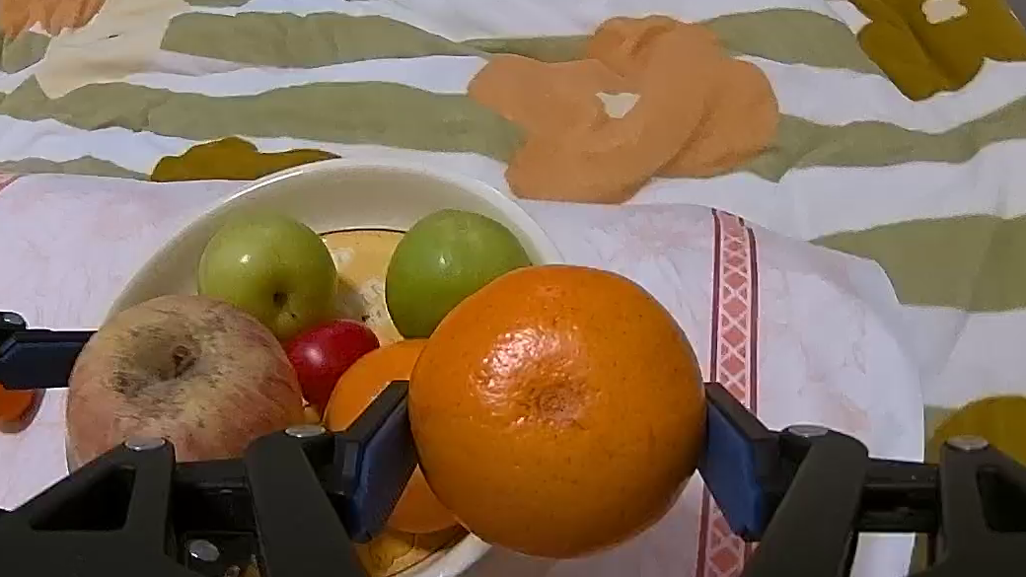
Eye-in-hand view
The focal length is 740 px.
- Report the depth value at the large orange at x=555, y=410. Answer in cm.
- about 11.0cm
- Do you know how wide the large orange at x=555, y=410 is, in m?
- about 0.049m
